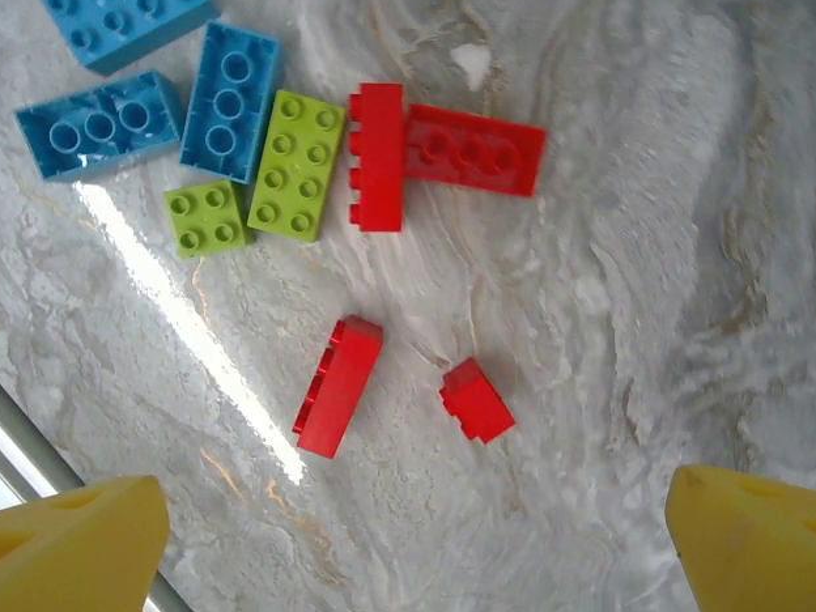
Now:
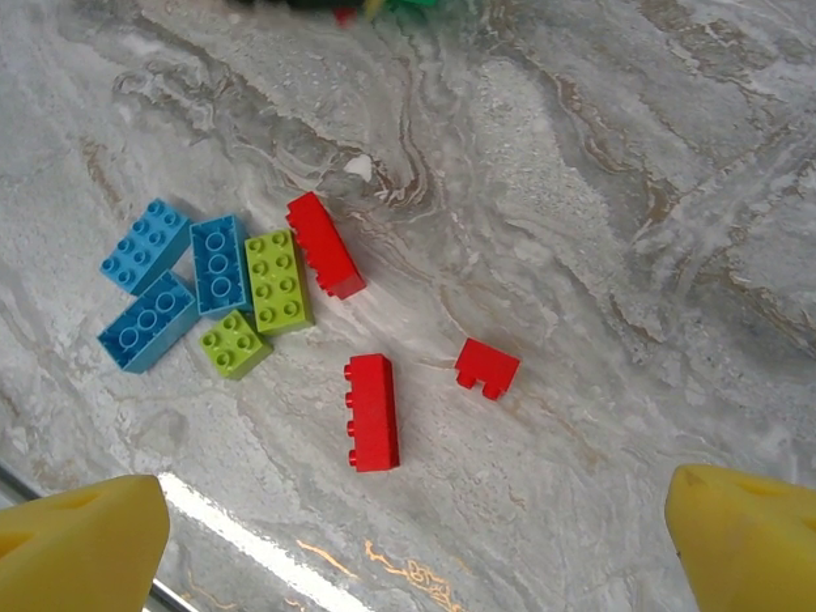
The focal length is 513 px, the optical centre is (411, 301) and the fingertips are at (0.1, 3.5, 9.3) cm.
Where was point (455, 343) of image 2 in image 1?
[459, 345]
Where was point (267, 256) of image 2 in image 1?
[299, 132]
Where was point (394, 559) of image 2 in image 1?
[291, 505]
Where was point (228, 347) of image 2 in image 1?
[201, 225]
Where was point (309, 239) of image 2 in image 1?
[366, 152]
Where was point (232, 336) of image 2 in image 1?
[211, 214]
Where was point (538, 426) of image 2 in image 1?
[486, 460]
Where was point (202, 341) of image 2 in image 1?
[168, 199]
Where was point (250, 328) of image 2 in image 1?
[238, 215]
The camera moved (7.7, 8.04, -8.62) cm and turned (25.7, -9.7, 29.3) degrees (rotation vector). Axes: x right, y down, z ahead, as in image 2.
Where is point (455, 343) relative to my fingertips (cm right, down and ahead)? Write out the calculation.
Same point in image 1: (459, 345)
Lens distortion: small
With the camera's turn undone = (459, 345) rotated by (-25.7, 9.7, -29.3) degrees = (643, 538)
Parallax in y = 538 - 343 = 195 px
Pixels from centre = 538 - 301 = 237 px
Depth = (focal length * move down - pixels from centre * move ahead) / parallax = (513 * 8.04 - 237 * (-8.62)) / 195 = (4124.52 - (-2042.94)) / 195 = 6167.46 / 195 = 31.6 cm
Right of the camera = (x - centre x) * depth / focal length = (455 - 411) * 31.6 / 513 = 2.7 cm
Down from the camera = (y - centre y) * depth / focal length = (343 - 301) * 31.6 / 513 = 2.6 cm
Offset = (right, down, depth) - fingertips = (2.7, 2.6, 31.6) - (0.1, 3.5, 9.3) = (2.6, -0.9, 22.3) cm
Would the fingertips close on that exact spot? no
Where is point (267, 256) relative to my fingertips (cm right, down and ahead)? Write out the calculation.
Same point in image 1: (299, 132)
Lens distortion: small
With the camera's turn undone = (299, 132) rotated by (-25.7, 9.7, -29.3) degrees = (379, 411)
Parallax in y = 411 - 256 = 155 px
Pixels from centre = 411 - 301 = 110 px
Depth = (focal length * move down - pixels from centre * move ahead) / parallax = (513 * 8.04 - 110 * (-8.62)) / 155 = (4124.52 - (-948.2)) / 155 = 5072.72 / 155 = 32.7 cm
Right of the camera = (x - centre x) * depth / focal length = (267 - 411) * 32.7 / 513 = -9.2 cm
Down from the camera = (y - centre y) * depth / focal length = (256 - 301) * 32.7 / 513 = -2.9 cm
Offset = (right, down, depth) - fingertips = (-9.2, -2.9, 32.7) - (0.1, 3.5, 9.3) = (-9.3, -6.4, 23.4) cm
Would the fingertips close on that exact spot? no
